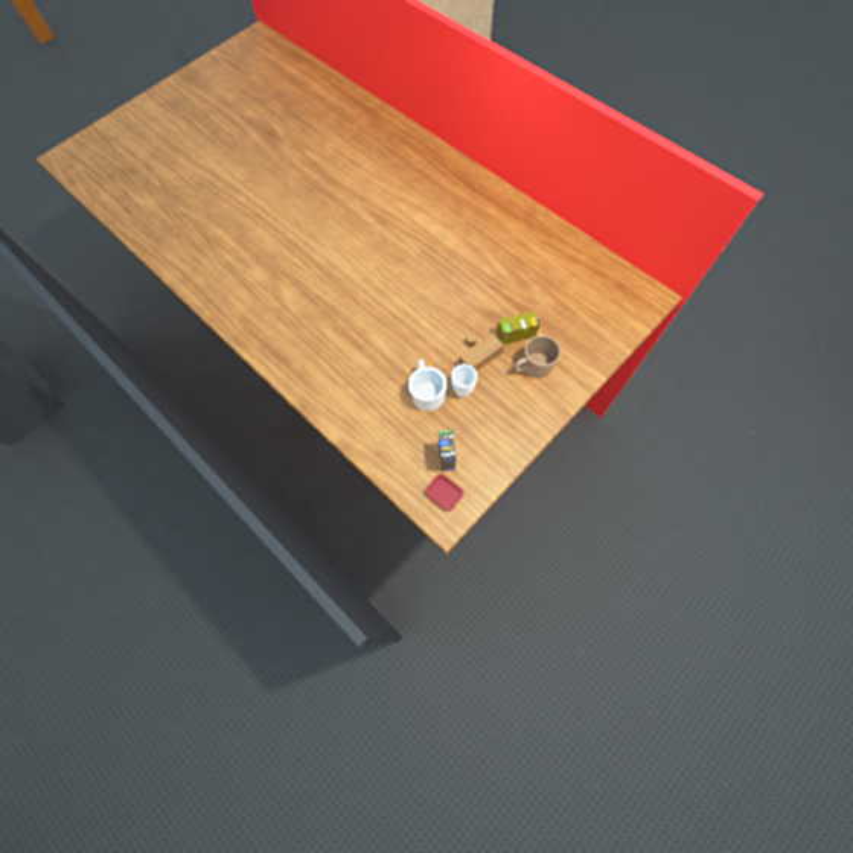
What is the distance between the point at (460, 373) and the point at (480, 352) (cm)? approximately 7.1 cm
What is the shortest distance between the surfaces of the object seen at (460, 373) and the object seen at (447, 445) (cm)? approximately 10.8 cm
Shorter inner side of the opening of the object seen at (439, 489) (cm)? approximately 4.7 cm
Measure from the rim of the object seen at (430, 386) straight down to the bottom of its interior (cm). approximately 5.8 cm
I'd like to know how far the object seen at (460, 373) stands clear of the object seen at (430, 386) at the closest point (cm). approximately 1.5 cm
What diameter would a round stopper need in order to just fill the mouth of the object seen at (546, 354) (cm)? approximately 7.3 cm
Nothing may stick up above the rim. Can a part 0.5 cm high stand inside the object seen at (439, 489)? yep
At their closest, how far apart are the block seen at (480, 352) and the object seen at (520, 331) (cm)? approximately 1.3 cm
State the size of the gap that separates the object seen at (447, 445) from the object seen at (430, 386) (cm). approximately 8.4 cm
